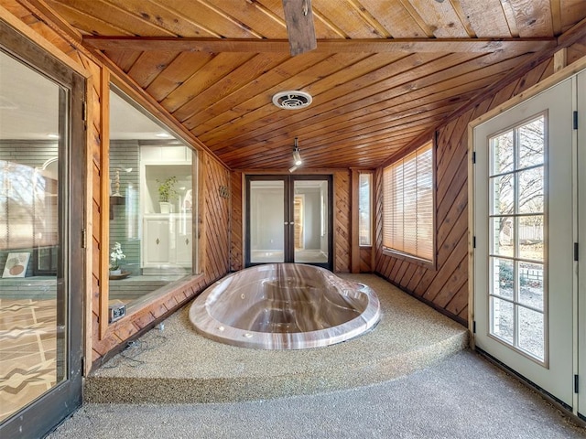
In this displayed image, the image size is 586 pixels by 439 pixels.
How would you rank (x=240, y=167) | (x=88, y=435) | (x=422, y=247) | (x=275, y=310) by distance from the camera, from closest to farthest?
(x=88, y=435)
(x=422, y=247)
(x=275, y=310)
(x=240, y=167)

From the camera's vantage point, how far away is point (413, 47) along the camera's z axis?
1.43m

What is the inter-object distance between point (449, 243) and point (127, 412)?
285 centimetres

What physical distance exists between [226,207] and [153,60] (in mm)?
2929

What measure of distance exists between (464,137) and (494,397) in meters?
2.01

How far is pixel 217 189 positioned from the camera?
12.7 feet

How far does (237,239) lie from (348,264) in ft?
6.87

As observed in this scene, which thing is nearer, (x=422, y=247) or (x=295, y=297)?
(x=422, y=247)

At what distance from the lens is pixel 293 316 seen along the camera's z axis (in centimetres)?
357

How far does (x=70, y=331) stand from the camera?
4.72 feet

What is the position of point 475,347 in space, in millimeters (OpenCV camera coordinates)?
(1519, 1062, 2115)

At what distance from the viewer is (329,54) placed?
1.51 meters

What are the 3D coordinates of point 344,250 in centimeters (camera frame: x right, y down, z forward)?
(95, 56, 466)

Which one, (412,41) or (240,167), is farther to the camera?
(240,167)

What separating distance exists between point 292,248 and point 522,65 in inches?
149

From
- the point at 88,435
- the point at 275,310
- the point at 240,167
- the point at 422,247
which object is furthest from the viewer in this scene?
the point at 240,167

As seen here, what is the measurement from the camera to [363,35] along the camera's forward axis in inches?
53.5

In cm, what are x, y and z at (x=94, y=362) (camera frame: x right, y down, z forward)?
(-123, 89, 158)

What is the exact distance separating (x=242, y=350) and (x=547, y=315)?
196 centimetres

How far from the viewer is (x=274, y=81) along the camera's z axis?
181 centimetres

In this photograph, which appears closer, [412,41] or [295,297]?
[412,41]

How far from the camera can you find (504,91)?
6.11 ft

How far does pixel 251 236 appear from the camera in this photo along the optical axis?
481 cm
